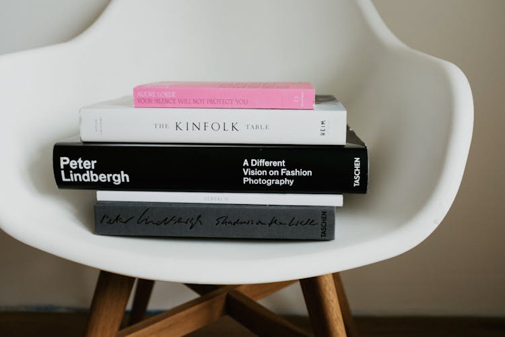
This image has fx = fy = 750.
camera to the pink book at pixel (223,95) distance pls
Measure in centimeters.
Roughly 82 centimeters
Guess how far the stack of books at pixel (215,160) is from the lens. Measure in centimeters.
Roughly 80 centimeters
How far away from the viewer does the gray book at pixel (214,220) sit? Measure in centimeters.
Roughly 81 centimeters
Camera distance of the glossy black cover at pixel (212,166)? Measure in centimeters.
Roughly 80 centimeters
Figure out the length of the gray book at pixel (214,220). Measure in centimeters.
Roughly 26 centimeters
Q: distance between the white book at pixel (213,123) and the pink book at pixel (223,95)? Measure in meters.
Roughly 0.03 meters
